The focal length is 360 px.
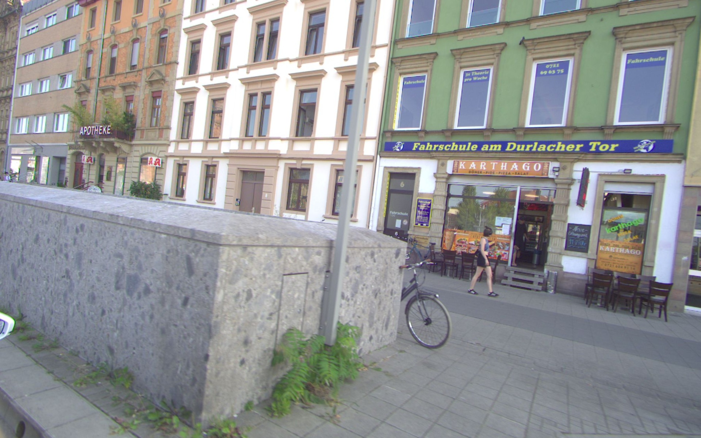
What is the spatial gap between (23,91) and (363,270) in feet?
148

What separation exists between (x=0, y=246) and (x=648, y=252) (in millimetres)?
13529

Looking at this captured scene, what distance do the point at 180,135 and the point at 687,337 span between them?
75.6 ft

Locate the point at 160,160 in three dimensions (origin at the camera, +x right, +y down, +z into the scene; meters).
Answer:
(-11.37, -3.90, 21.43)

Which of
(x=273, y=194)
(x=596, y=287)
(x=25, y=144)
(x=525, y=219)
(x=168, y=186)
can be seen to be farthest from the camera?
(x=25, y=144)

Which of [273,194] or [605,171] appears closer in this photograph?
[605,171]

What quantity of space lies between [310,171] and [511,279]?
30.2 feet

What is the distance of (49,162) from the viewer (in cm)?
3010

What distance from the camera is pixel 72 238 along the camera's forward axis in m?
3.17

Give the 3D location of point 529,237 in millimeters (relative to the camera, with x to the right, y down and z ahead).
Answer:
(7808, 382, 15828)

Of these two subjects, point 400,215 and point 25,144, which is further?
point 25,144

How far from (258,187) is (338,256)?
15.5 metres

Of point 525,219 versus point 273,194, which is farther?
point 273,194

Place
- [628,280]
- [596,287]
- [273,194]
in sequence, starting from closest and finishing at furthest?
[628,280], [596,287], [273,194]

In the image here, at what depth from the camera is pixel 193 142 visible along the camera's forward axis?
20.3 m

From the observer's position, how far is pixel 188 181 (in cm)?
2042

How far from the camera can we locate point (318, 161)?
15.8 meters

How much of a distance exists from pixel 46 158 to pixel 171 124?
17.3 m

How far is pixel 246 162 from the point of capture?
704 inches

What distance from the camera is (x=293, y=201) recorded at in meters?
17.1

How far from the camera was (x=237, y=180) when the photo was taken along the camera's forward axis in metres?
18.3

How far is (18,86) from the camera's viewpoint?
113 ft

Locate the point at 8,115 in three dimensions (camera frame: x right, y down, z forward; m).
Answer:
(-33.82, -10.74, 35.50)
